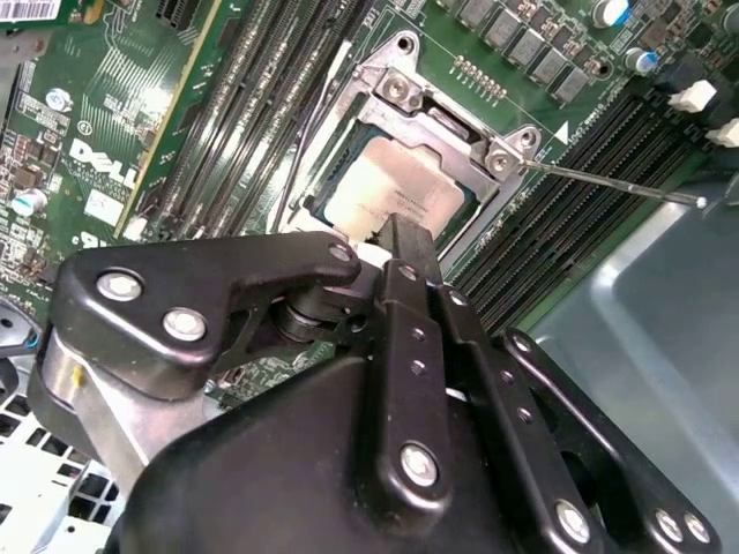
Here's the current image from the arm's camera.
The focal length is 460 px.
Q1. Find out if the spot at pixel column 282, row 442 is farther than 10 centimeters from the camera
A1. no

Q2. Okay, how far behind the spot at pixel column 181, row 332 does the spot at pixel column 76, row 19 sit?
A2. about 6.5 centimeters

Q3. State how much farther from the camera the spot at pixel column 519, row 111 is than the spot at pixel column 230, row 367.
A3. about 6.7 centimeters

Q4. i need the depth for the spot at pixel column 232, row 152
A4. about 16.8 centimeters

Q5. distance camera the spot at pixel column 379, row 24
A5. about 14.9 centimeters

